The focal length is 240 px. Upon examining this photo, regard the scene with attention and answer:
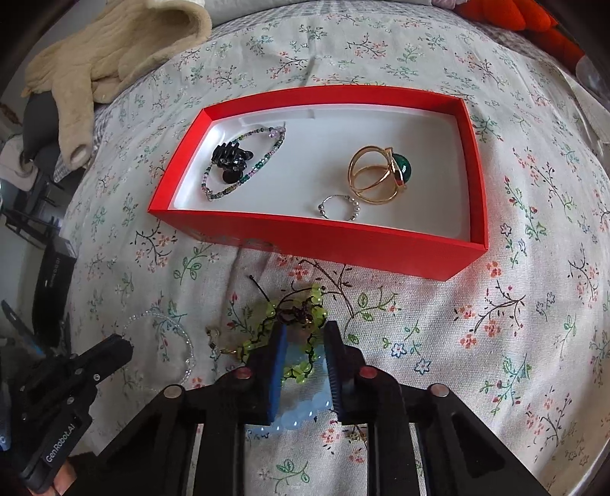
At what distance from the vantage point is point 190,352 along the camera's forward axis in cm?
15.1

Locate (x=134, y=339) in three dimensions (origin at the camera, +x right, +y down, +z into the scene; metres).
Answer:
(-0.157, 0.065, 0.167)

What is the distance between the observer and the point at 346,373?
8.0 cm

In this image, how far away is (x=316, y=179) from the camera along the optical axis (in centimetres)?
11.6

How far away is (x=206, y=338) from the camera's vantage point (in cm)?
15.2

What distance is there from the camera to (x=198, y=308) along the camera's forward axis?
15.8 cm

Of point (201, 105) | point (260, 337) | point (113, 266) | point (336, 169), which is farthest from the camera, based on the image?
point (201, 105)

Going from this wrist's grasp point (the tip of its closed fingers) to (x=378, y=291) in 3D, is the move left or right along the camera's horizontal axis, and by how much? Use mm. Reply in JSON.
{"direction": "right", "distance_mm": 39}

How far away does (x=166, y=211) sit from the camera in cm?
11.4

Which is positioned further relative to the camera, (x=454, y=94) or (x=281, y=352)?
(x=454, y=94)

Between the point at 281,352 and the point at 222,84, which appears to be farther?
the point at 222,84

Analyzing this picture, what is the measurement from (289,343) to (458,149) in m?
0.137

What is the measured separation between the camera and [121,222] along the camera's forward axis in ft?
0.685

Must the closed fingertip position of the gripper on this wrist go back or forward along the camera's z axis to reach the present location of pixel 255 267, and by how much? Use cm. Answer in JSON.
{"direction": "forward", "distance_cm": 2.4}

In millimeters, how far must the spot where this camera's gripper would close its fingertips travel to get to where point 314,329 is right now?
9

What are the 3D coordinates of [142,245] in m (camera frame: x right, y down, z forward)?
(-0.154, -0.022, 0.182)

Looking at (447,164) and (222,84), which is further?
(222,84)

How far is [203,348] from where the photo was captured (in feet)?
0.493

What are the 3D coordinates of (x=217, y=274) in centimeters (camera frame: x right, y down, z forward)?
(-6.4, 0.4, 16.1)

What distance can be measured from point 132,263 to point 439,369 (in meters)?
0.258

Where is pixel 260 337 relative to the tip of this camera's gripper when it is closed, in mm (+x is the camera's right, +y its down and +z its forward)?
(-28, 4, 5)

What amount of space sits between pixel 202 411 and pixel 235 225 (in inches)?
3.33

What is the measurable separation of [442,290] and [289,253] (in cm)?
9.4

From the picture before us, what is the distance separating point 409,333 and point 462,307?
35 mm

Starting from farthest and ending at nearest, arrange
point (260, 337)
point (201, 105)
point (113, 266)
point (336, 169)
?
point (201, 105) → point (113, 266) → point (260, 337) → point (336, 169)

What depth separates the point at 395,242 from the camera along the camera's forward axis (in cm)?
8.4

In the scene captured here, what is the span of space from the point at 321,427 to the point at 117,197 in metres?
0.332
